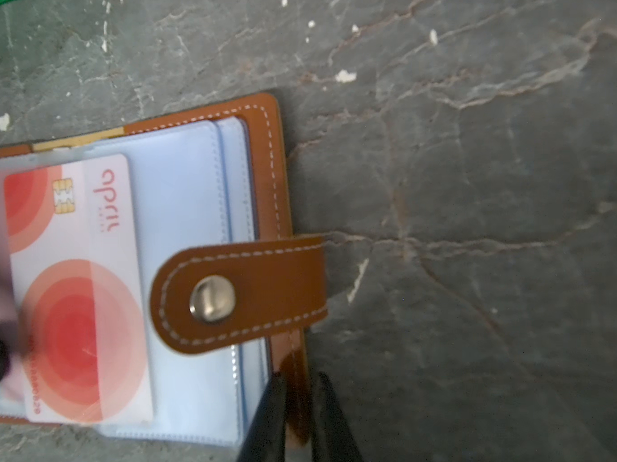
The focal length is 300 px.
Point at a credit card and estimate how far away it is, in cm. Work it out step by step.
Location: (68, 204)
Opposite edges: (64, 164), (90, 423)
Span in the image = √((90 − 64)² + (423 − 164)²) = 260 px
True span ≈ 8.5 cm
Depth = focal length × true span / span in the image = 300 × 8.5 / 260 = 9.8 cm
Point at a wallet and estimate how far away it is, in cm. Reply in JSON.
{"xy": [206, 157], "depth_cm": 9.3}
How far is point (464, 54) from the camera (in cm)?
8.6
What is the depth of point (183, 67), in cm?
10.7
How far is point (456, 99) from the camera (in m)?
0.087
